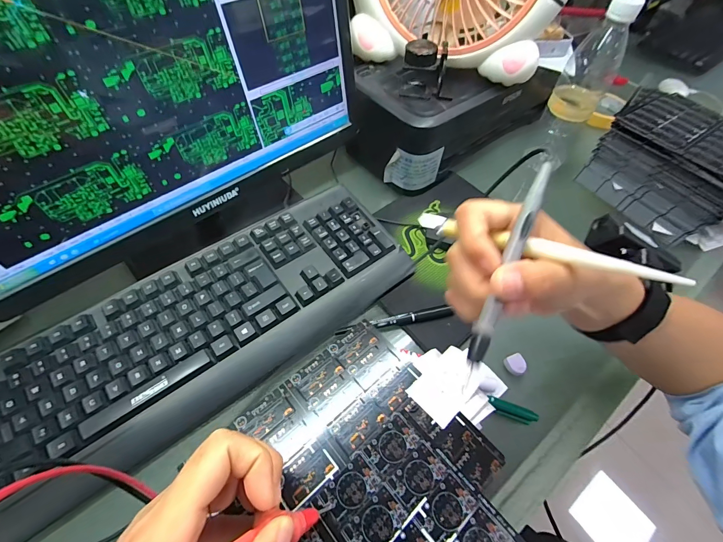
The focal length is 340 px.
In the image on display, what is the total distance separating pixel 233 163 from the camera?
1.257 ft

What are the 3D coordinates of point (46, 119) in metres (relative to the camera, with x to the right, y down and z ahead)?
(-0.242, -0.116, 0.261)

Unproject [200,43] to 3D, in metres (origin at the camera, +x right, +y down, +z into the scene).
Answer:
(-0.142, -0.201, 0.299)

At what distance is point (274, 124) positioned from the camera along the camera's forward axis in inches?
15.25

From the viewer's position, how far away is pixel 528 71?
42.5 cm

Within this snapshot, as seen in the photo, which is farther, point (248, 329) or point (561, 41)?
point (561, 41)

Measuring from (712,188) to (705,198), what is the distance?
17mm

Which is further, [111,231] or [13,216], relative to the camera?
[111,231]

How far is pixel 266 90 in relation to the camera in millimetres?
360

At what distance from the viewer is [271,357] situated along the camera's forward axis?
364 millimetres

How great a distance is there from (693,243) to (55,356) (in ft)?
2.51

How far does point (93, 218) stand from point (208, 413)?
0.21 metres

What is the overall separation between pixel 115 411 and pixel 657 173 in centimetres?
67.6

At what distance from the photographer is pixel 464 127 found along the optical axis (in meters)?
0.47

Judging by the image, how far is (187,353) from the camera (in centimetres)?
33.4

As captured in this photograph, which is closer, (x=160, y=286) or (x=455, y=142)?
(x=160, y=286)

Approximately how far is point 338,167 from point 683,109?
51.0cm

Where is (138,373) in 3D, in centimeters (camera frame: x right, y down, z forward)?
(-20.7, 9.4, 31.9)

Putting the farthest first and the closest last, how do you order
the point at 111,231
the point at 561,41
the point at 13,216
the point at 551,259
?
the point at 561,41 > the point at 111,231 > the point at 13,216 > the point at 551,259

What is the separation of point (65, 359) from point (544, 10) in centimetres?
61.6

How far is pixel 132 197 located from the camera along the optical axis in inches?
13.07

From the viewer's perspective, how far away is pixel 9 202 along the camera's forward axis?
0.900 ft

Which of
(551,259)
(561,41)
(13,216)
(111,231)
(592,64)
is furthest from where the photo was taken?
(561,41)
